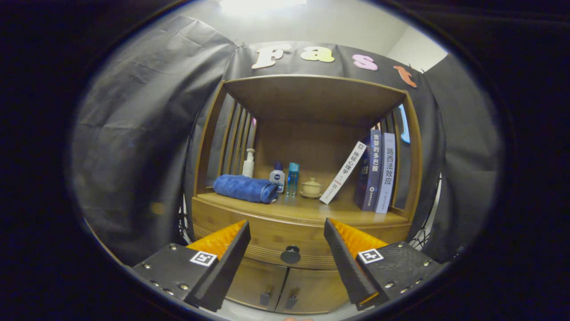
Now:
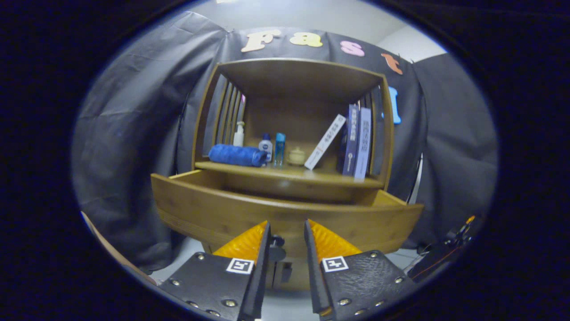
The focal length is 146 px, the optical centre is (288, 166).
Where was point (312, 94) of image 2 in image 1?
[328, 116]
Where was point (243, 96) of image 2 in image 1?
[253, 119]
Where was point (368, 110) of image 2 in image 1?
[391, 136]
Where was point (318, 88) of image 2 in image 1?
[335, 110]
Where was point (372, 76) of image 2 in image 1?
[395, 93]
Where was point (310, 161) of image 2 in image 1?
[326, 195]
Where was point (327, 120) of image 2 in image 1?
[345, 146]
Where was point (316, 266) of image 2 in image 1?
on the gripper
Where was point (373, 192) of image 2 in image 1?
[396, 230]
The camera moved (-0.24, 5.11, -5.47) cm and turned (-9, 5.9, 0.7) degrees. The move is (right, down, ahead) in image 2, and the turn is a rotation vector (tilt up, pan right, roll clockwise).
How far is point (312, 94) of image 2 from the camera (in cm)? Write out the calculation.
In image 1: (328, 116)
Lens distortion: too large to triangulate
Depth by eye ≈ 58.0 cm
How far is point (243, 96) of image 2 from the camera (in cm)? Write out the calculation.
In image 1: (253, 119)
Lens distortion: too large to triangulate
Depth by eye ≈ 62.8 cm
